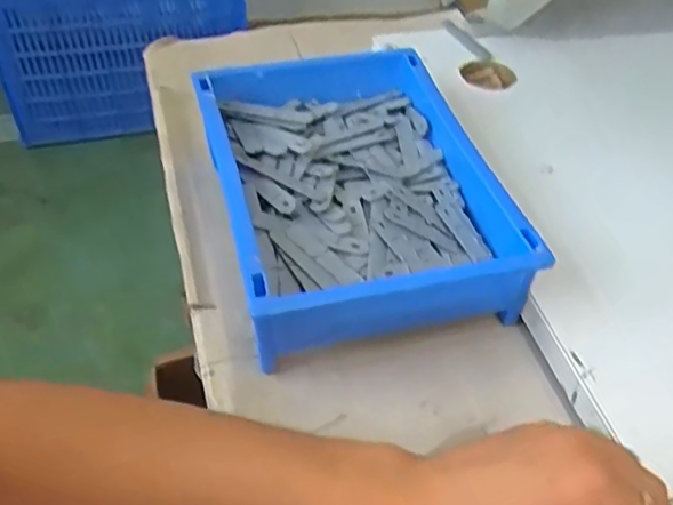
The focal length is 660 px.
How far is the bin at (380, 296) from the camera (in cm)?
56.0
